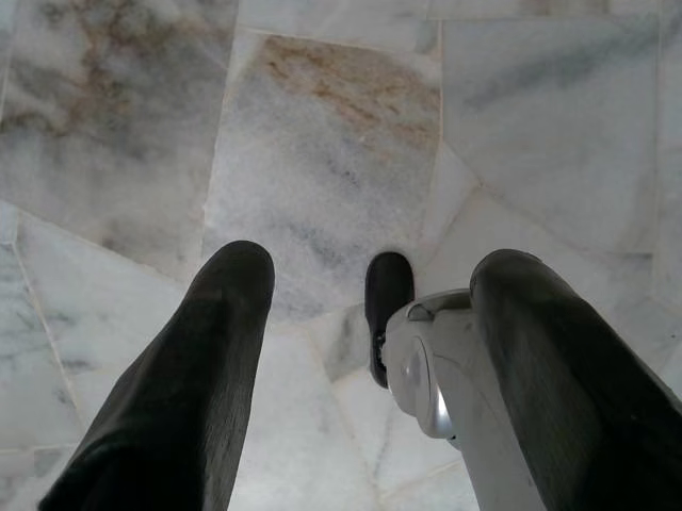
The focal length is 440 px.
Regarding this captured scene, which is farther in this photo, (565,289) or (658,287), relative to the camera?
(658,287)

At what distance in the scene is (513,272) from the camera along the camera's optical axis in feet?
0.300

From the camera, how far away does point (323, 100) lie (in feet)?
2.025

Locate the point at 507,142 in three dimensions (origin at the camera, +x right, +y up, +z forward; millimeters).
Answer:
(235, 161, 622)

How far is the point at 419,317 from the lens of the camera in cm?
29.8

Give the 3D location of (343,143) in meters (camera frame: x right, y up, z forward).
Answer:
(-0.002, 0.158, 0.620)

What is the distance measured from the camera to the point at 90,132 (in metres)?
0.617

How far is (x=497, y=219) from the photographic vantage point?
62.9 centimetres

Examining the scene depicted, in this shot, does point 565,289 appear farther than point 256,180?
No

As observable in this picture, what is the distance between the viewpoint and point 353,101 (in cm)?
61.7

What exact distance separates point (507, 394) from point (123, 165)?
65.4 centimetres

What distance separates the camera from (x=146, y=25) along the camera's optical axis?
24.07 inches

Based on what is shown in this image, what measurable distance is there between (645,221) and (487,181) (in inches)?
9.61

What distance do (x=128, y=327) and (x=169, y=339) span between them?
0.641 meters

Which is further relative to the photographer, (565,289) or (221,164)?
(221,164)

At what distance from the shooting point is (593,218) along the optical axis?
0.633m

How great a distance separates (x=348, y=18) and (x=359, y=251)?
0.331 metres

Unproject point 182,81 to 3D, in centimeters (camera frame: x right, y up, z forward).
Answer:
(-23.0, 24.5, 61.2)

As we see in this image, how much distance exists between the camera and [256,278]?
0.299 feet

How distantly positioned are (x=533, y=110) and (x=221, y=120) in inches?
17.65

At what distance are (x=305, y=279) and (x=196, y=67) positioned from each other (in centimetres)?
33.8
